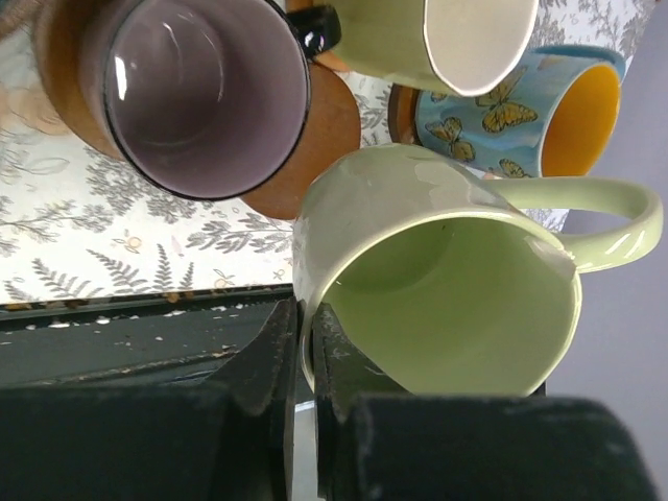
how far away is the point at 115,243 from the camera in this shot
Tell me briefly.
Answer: 276 mm.
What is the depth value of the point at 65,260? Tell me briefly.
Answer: About 262 mm from the camera.
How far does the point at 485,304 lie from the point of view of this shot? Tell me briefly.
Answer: Maybe 179 mm.
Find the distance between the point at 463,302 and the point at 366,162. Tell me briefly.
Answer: Estimated: 73 mm.
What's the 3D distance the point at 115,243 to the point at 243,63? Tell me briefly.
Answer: 137 mm
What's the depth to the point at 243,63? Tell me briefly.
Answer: About 239 mm.
